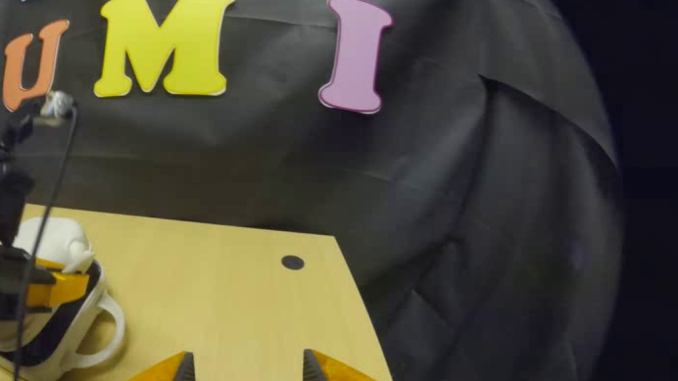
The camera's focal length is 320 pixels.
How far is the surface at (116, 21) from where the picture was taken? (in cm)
The depth is 55.8 cm.
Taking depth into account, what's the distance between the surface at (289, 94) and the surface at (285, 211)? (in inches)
Around 13.5 in, point to point.
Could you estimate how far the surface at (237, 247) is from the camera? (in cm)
73.2 cm, roughly.
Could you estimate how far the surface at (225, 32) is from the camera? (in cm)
It's 64.8 cm away.
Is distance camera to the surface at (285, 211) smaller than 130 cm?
Yes
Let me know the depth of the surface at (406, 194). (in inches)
Approximately 36.9 in.
